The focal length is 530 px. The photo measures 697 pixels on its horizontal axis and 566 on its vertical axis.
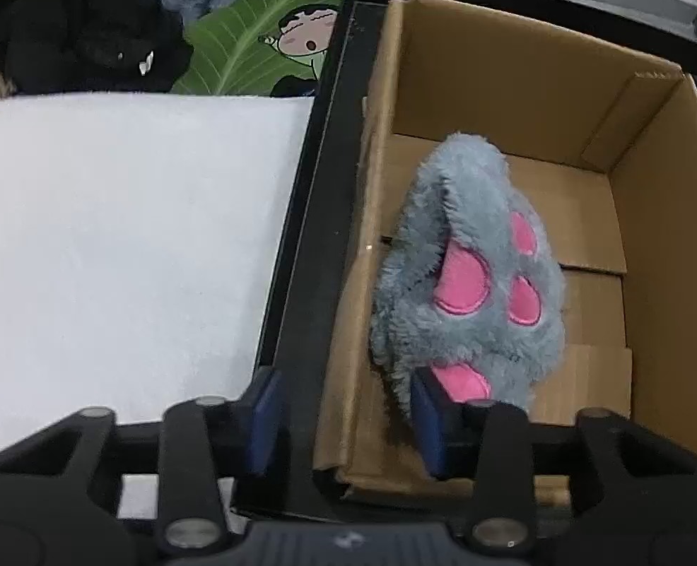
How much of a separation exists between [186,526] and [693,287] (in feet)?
0.750

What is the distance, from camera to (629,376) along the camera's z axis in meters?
0.240

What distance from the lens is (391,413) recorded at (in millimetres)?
230

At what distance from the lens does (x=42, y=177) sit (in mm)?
275

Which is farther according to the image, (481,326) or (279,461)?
(279,461)

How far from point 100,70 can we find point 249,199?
27.25 inches

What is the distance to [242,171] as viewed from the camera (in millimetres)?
286

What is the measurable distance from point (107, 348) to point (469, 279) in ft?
0.575

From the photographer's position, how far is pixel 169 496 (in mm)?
69

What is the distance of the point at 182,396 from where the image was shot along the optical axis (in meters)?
0.235

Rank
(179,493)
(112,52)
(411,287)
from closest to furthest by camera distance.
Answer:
1. (179,493)
2. (411,287)
3. (112,52)

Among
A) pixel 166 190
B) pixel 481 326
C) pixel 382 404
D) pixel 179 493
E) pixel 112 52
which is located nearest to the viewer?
pixel 179 493

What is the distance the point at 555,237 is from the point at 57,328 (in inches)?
10.57

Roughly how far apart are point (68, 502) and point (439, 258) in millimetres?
165

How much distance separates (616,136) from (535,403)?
0.516 feet

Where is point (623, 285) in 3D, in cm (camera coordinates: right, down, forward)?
(15.4, 0.3, 26.6)

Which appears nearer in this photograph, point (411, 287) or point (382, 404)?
point (411, 287)

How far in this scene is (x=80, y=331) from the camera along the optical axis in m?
0.243

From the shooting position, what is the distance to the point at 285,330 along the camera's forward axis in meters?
0.248

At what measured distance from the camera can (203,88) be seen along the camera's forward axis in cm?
89.7

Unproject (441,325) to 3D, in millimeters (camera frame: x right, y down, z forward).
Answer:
(33, 15, 187)

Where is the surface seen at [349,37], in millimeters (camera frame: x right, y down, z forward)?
(1, -169, 336)
